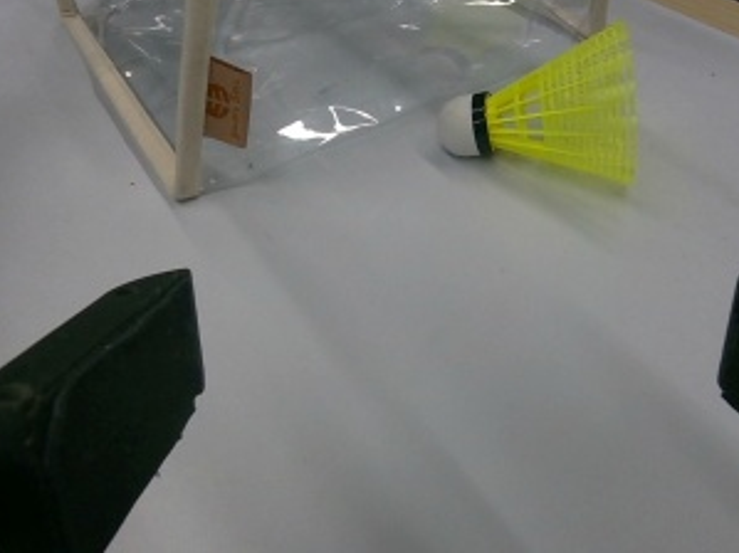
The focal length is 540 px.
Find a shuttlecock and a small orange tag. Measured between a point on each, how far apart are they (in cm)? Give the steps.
Shuttlecock: at (557, 114), depth ≈ 20.9 cm
Small orange tag: at (226, 102), depth ≈ 20.4 cm
Offset in the image plane ≈ 12.7 cm
Depth offset = 20.9 - 20.4 = 0.5 cm
Total distance = √(offset in the image plane² + depth offset²) = √(12.7² + 0.5²) = 12.7 cm
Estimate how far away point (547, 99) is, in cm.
21.1
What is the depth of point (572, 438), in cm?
15.5
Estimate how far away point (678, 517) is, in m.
0.141
